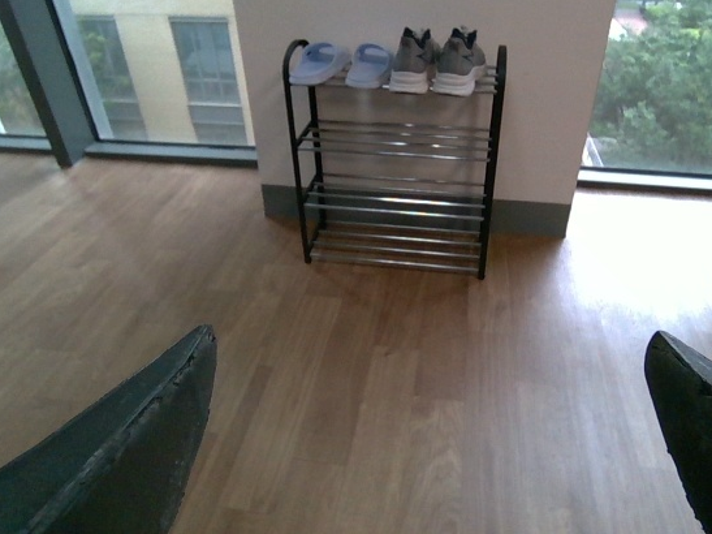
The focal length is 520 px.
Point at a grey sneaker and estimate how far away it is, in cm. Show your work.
Location: (460, 65)
Endpoints: (447, 93), (476, 35)
Apparent span = sqrt((476 - 447)**2 + (93 - 35)**2) = 65 px
Real span ~ 14.3 cm
Distance from the camera = focal length * real span / apparent span = 520 * 14.3 / 65 = 114.4 cm
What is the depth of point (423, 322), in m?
1.288
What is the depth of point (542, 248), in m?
1.549
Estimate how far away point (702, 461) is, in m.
0.084
